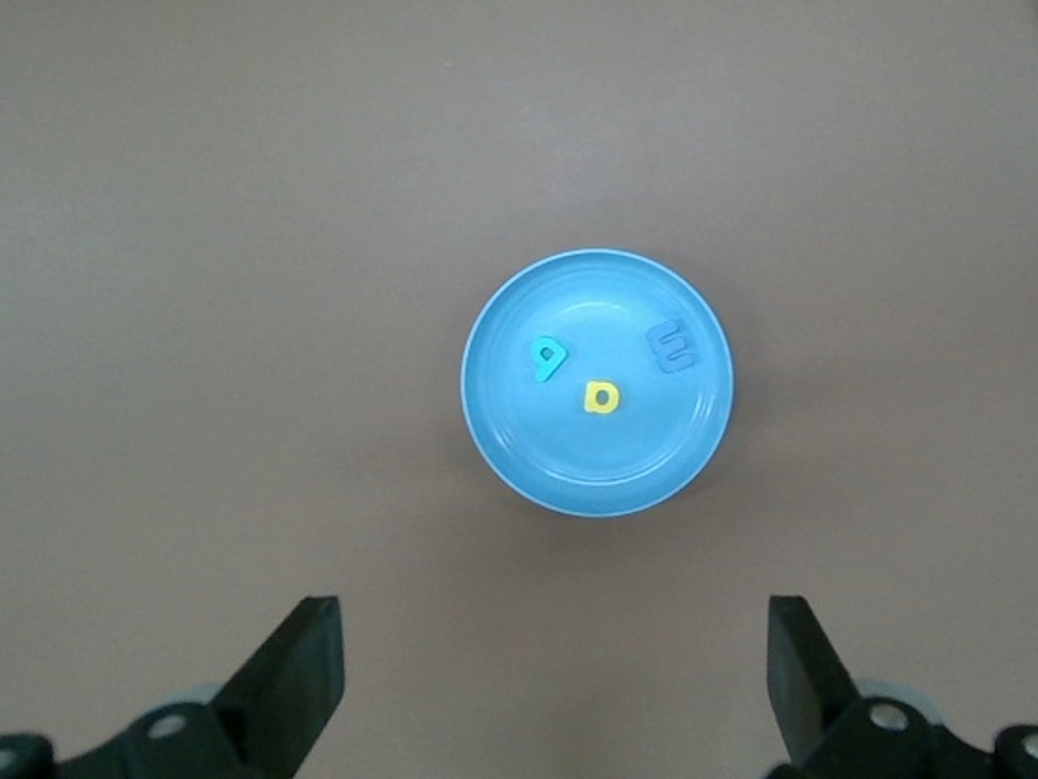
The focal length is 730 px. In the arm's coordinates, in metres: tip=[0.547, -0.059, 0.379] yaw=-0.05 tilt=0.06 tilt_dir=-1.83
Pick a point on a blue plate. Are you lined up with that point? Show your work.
Blue plate: pixel (594, 368)
Going straight down, the gripper lands at: (595, 350)
Error right in the image ≈ 0.000 m
Error up in the image ≈ -0.014 m
Image right, in the arm's axes = (cos(yaw), sin(yaw)) = (cos(-0.05), sin(-0.05)) = (0.999, -0.050)
Image up, in the arm's axes = (-sin(yaw), cos(yaw)) = (0.050, 0.999)
Move = error right × image right + error up × image up = 0.000 × (0.999, -0.050) + (-0.014) × (0.050, 0.999) = (-0.001, -0.014) m
Target = tip + move = (0.547, -0.059) + (-0.001, -0.014) = (0.546, -0.073) m
Distance to move = √((-0.001)² + (-0.014)²) = 0.014 m
Lined up (within 0.02 m)? 0.014 < 0.02, so yes
